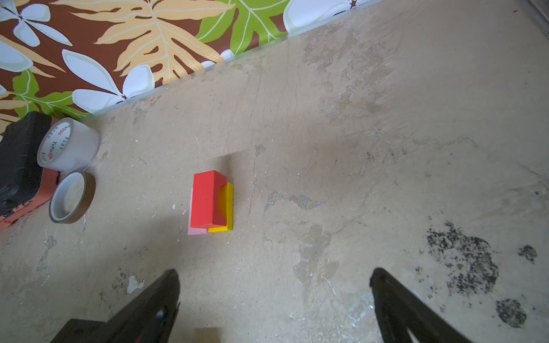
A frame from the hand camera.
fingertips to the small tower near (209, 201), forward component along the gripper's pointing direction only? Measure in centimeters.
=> 12.2
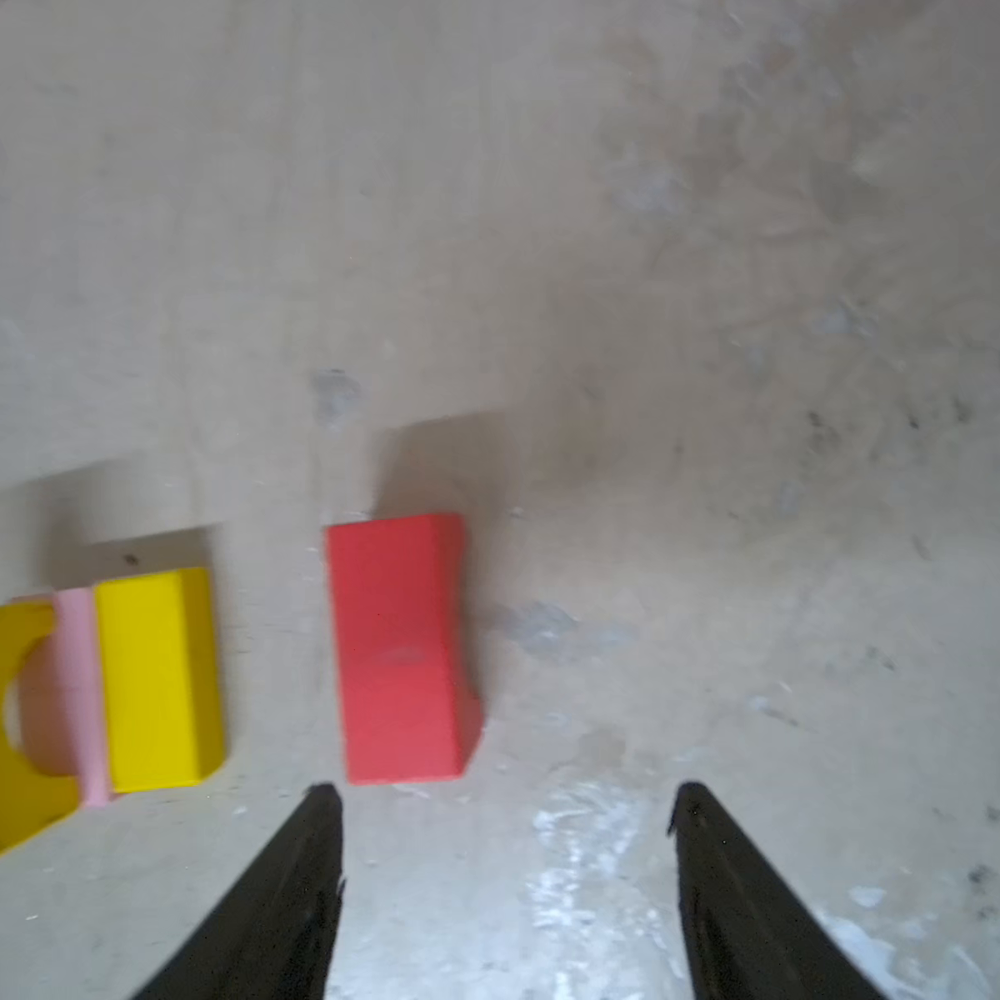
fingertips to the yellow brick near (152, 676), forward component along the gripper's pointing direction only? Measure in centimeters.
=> 6.2
